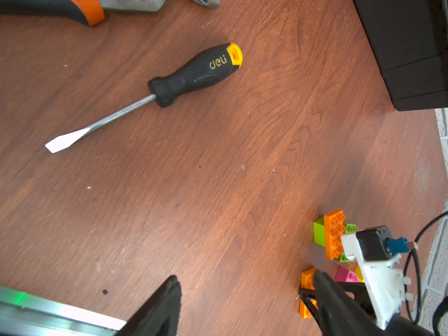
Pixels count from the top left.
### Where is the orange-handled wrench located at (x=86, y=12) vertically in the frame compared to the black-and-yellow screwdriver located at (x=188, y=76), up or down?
up

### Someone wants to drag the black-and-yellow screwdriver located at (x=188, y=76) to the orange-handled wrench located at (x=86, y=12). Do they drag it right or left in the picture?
left

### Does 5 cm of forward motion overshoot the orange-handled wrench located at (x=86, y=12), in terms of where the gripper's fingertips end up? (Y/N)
N.

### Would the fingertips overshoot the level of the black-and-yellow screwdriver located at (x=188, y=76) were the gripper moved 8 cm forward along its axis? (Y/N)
N.

